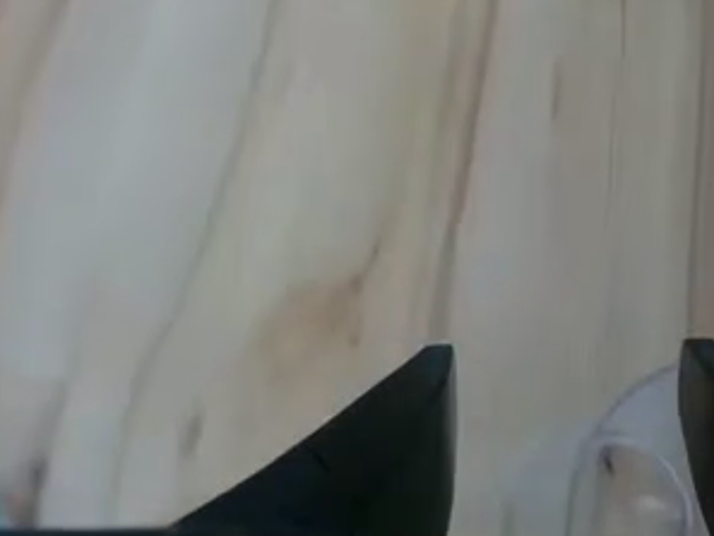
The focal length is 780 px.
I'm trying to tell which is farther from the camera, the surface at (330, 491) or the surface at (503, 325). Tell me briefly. My answer is the surface at (503, 325).
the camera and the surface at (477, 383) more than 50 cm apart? No
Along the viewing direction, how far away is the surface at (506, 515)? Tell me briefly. 20 cm or so.
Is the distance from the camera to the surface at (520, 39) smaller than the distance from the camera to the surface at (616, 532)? No
